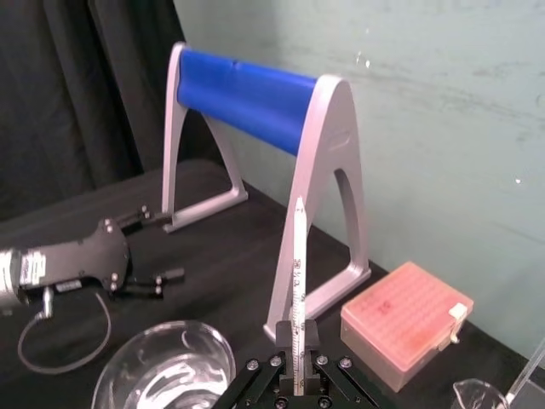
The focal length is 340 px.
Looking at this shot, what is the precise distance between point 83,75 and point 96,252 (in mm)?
716

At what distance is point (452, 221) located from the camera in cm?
64.6

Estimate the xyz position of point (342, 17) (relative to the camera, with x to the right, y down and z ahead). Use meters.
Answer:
(0.134, -0.385, 0.665)

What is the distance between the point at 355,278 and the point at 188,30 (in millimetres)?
1099

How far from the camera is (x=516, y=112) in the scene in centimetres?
49.4

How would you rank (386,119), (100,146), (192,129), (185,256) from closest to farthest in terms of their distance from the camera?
(185,256)
(386,119)
(100,146)
(192,129)

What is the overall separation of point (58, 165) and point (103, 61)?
36.6 centimetres

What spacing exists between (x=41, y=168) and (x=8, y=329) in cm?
79.1

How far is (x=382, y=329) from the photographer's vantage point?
12.93 inches

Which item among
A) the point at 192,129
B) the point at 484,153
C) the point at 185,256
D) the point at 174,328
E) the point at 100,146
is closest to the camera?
the point at 174,328

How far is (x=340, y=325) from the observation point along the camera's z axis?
0.395 metres

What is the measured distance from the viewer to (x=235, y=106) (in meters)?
0.368

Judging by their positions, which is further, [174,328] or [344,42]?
[344,42]

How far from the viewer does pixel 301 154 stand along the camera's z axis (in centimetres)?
28.9

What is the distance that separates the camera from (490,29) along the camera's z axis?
48.0cm

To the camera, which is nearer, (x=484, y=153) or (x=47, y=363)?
(x=47, y=363)

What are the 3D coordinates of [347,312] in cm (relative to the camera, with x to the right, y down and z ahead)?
(7.5, 10.6, 34.8)

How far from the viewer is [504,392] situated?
12.76 inches

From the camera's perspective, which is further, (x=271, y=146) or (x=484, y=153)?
(x=271, y=146)

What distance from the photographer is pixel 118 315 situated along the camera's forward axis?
1.373ft

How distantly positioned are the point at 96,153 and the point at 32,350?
702mm

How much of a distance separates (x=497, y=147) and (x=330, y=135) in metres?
0.399

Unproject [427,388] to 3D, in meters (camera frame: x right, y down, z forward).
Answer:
(0.150, 0.178, 0.330)
